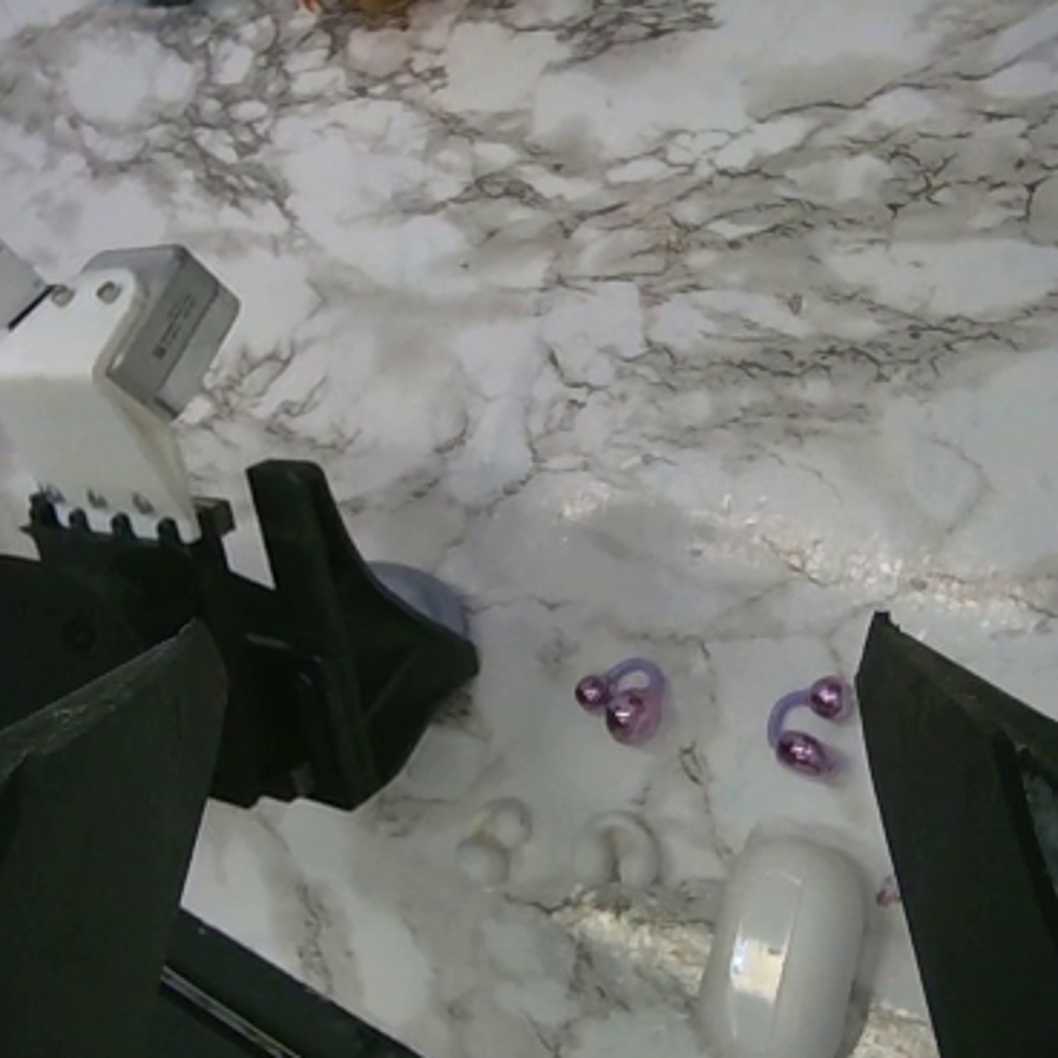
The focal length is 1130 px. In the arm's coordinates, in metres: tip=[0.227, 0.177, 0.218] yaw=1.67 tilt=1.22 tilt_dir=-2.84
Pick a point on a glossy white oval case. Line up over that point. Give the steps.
Glossy white oval case: at (794, 904)
Going straight down, the gripper lands at: (916, 760)
Offset right in the picture ≈ -0.031 m
Offset up in the picture ≈ -0.038 m
Picture right, in the arm's axes = (cos(yaw), sin(yaw)) = (cos(1.67), sin(1.67)) = (-0.099, 0.995)
Picture up, in the arm's axes = (-sin(yaw), cos(yaw)) = (-0.995, -0.099)
Move = offset right × picture right + offset up × picture up = -0.031 × (-0.099, 0.995) + (-0.038) × (-0.995, -0.099) = (0.041, -0.027) m
Goal = tip + move = (0.227, 0.177) + (0.041, -0.027) = (0.268, 0.150) m
Length of the move = √(0.041² + (-0.027)²) = 0.049 m
Already lined up (within 0.02 m)? 0.049 ≥ 0.02, so no
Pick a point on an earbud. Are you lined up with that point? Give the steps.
Earbud: at (628, 705)
Going straight down, the gripper lands at: (916, 760)
Offset right in the picture ≈ -0.084 m
Offset up in the picture ≈ 0.020 m
Picture right, in the arm's axes = (cos(yaw), sin(yaw)) = (cos(1.67), sin(1.67)) = (-0.099, 0.995)
Picture up, in the arm's axes = (-sin(yaw), cos(yaw)) = (-0.995, -0.099)
Move = offset right × picture right + offset up × picture up = -0.084 × (-0.099, 0.995) + 0.020 × (-0.995, -0.099) = (-0.012, -0.086) m
Goal = tip + move = (0.227, 0.177) + (-0.012, -0.086) = (0.215, 0.091) m
Length of the move = √((-0.012)² + (-0.086)²) = 0.087 m
Lined up (within 0.02 m)? 0.087 ≥ 0.02, so no
